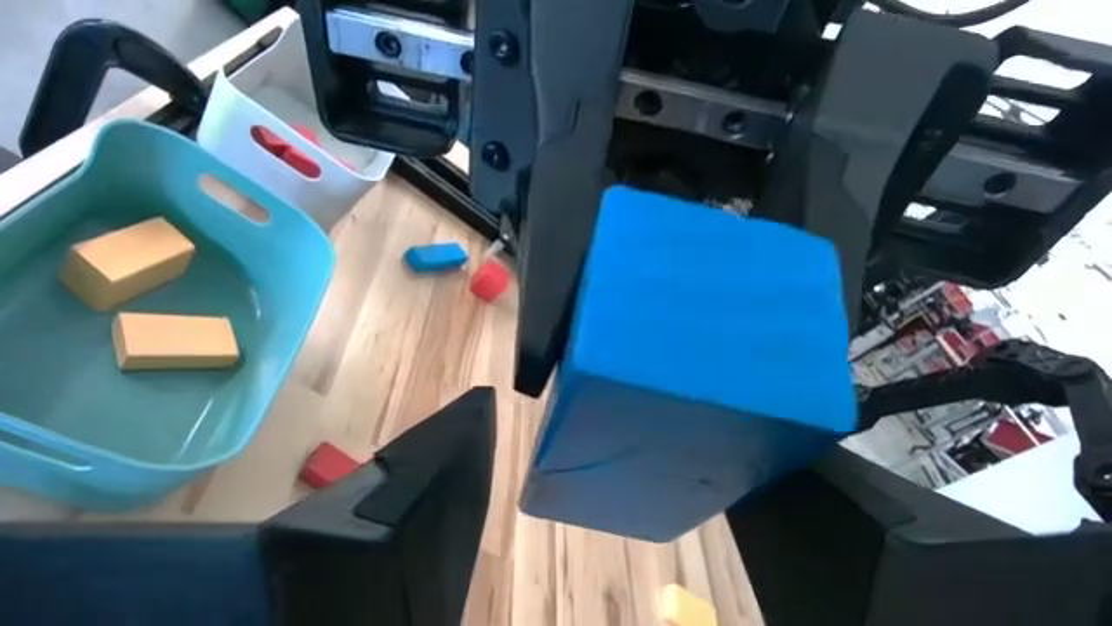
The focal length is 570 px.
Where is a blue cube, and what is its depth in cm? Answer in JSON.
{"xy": [704, 400], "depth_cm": 6.5}
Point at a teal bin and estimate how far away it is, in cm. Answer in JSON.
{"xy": [113, 433], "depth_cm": 29.4}
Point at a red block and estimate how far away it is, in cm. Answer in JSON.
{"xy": [330, 463], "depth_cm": 36.0}
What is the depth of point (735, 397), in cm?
6.5
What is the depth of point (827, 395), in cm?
6.6
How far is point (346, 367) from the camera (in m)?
0.432
